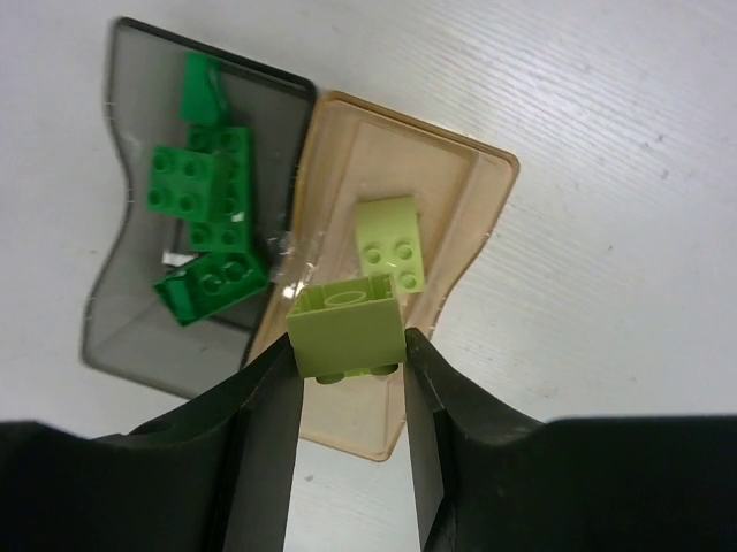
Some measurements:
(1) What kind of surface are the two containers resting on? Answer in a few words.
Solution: A plain whitish surface
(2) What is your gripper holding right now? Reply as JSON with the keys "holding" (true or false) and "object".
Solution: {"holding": true, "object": "light green toy brick"}
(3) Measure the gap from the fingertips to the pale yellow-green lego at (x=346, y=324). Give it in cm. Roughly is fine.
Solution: About 2 cm.
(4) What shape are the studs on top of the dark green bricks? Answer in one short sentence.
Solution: The studs are round.
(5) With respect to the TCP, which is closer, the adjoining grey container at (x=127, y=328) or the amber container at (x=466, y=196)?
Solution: The amber container.
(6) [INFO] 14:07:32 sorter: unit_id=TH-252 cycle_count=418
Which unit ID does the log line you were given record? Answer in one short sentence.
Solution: The unit ID is TH-252.
